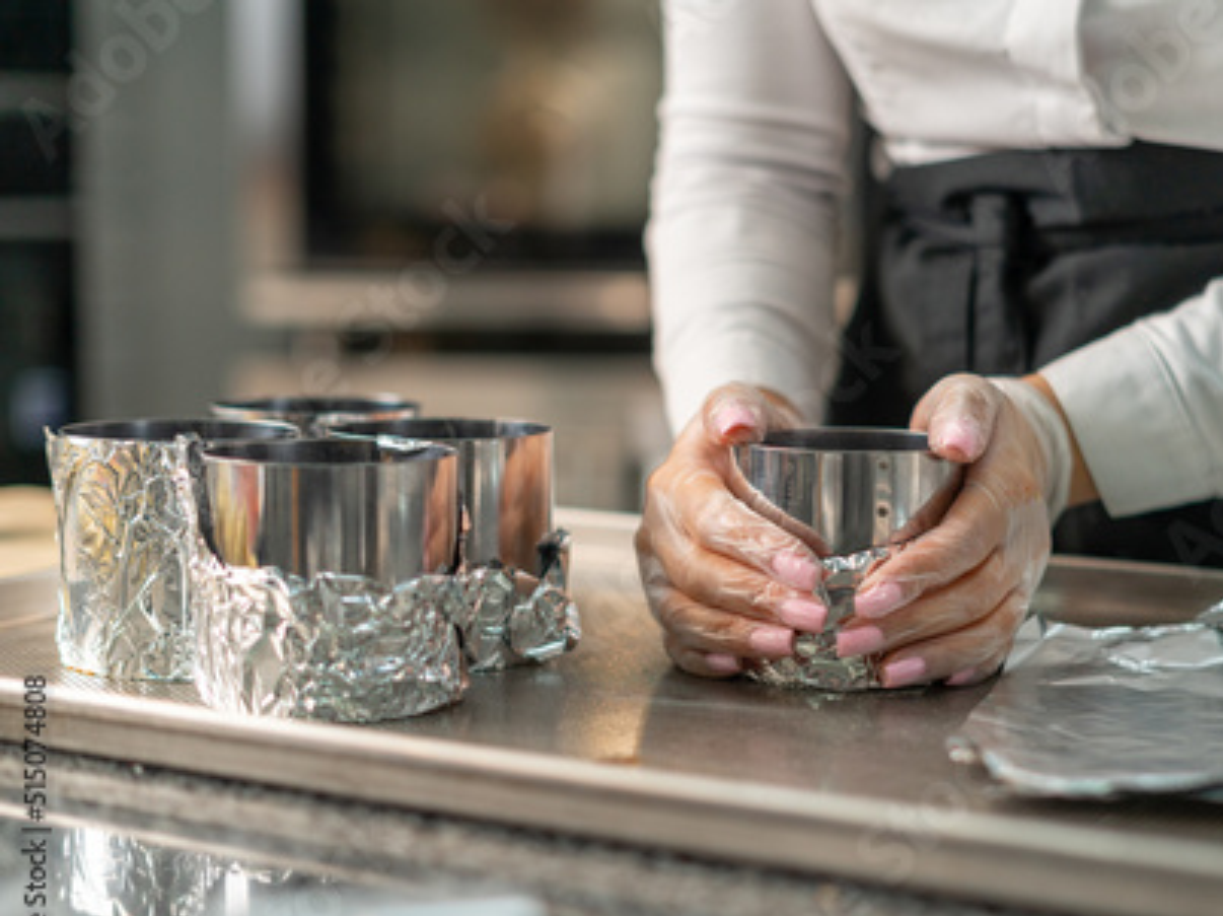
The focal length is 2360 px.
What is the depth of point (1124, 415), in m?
0.851
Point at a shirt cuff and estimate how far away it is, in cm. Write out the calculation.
Position in the image: (1130, 424)
Edge pixels: (1087, 345), (1172, 503)
Apparent size = √((1172 - 1087)² + (503 - 345)²) = 179 px
Actual size ≈ 6.5 cm
Distance from the camera = focal length × actual size / apparent size = 2360 × 6.5 / 179 = 85.7 cm
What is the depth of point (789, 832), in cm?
58.4
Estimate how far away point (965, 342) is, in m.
1.002
